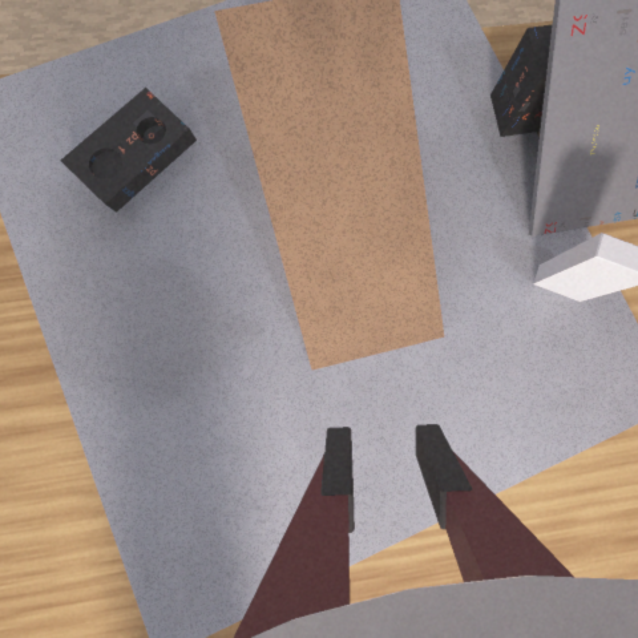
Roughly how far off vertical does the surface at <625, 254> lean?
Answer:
90 degrees
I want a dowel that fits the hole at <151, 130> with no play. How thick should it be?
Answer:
2.1 cm
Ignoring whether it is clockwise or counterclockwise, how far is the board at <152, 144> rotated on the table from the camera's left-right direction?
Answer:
46 degrees
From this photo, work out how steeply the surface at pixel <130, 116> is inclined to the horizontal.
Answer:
0 degrees
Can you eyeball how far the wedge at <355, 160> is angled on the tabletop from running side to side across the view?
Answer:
77 degrees
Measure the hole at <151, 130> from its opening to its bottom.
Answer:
0.9 cm
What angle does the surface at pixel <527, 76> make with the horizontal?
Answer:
90 degrees
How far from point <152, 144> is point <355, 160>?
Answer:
15.2 cm
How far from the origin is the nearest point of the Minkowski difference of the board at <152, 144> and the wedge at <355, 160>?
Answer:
4.4 cm
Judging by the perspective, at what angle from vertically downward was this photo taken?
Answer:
8 degrees
